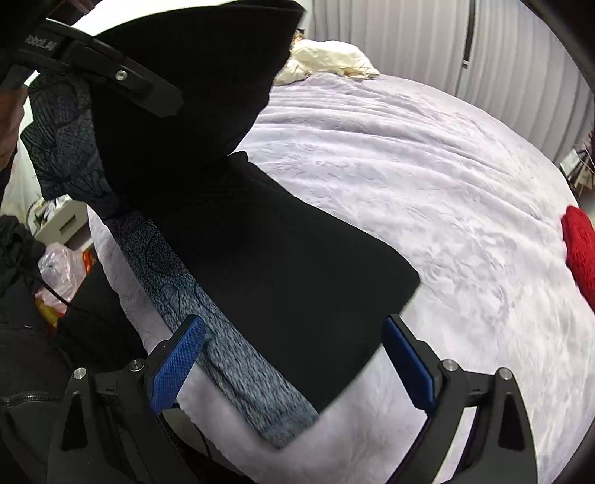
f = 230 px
which farther the pants near (283,268) vs the grey-blue mottled garment near (231,357) = the pants
measured depth of pixel (278,295) = 0.186 meters
pixel (202,365) depth from viewpoint = 0.152 meters
camera range to pixel (459,304) = 0.182 meters
